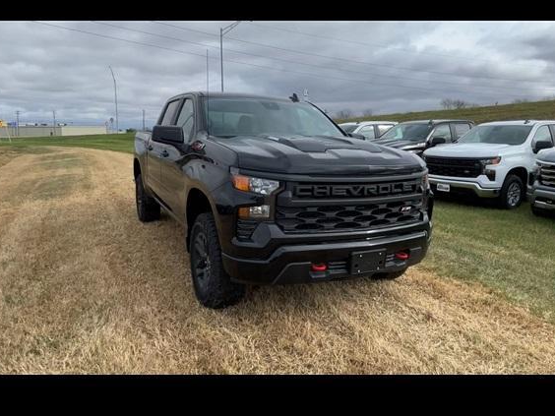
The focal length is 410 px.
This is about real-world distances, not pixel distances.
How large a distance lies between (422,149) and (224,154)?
840cm

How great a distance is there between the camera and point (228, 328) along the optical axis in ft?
10.3

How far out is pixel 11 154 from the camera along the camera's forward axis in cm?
2086

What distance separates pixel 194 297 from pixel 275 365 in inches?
47.4

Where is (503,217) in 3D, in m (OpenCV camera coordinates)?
(3.87, 0.17, 6.92)

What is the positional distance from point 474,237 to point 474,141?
410 centimetres

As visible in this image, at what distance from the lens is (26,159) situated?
1828 cm

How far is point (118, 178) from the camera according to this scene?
11415 mm

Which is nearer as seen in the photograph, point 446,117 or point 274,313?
point 274,313

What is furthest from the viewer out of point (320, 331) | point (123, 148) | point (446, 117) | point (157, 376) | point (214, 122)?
point (446, 117)

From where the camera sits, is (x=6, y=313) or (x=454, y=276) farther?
(x=454, y=276)

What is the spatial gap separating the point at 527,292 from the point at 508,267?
2.33ft

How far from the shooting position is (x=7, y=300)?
3599 mm

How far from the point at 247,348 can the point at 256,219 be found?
91 cm

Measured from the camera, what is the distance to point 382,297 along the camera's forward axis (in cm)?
372

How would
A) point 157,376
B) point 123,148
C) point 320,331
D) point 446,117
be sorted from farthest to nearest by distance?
point 446,117, point 123,148, point 320,331, point 157,376

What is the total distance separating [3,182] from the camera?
10990 millimetres

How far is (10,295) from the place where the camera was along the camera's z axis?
370 centimetres

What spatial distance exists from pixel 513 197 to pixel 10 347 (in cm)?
810

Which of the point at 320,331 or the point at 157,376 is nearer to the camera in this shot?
the point at 157,376

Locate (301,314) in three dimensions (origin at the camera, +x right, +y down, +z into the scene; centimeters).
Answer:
(20, 88, 339)

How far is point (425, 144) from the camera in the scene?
10.3 meters

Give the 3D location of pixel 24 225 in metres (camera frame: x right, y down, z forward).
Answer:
(-3.76, 0.26, 6.13)
